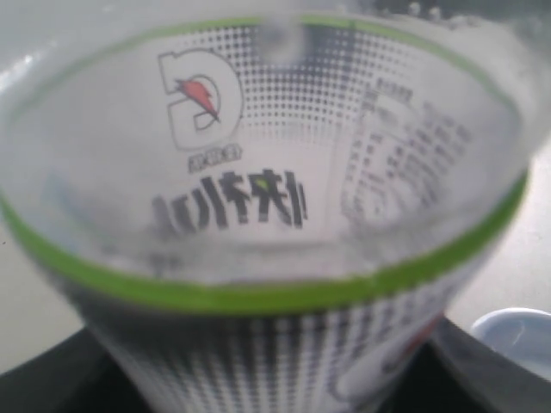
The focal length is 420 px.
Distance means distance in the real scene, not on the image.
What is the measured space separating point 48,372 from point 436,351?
0.215ft

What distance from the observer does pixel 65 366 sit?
0.229ft

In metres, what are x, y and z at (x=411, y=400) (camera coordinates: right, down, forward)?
(0.027, 0.041, 0.083)

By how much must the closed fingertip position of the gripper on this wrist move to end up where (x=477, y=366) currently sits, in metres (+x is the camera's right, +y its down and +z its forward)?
(0.033, -0.001, -0.047)

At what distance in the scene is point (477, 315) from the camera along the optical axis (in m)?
0.184

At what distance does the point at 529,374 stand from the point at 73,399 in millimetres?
71

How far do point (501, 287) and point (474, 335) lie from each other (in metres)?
0.038

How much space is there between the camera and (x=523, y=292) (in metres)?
0.192

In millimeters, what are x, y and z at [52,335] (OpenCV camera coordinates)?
(-110, 74, 213)

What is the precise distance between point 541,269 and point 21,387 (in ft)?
0.705

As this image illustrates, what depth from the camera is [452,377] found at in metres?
0.069

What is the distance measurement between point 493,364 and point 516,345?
113 millimetres

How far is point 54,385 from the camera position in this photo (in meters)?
0.063

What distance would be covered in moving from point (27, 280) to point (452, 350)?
247 mm

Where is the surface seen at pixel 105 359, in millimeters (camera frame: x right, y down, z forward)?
(-28, 29, 72)

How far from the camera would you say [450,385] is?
0.219 feet

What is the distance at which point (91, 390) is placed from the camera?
62mm

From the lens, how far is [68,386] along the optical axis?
0.063m

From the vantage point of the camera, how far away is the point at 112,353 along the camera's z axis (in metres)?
0.074
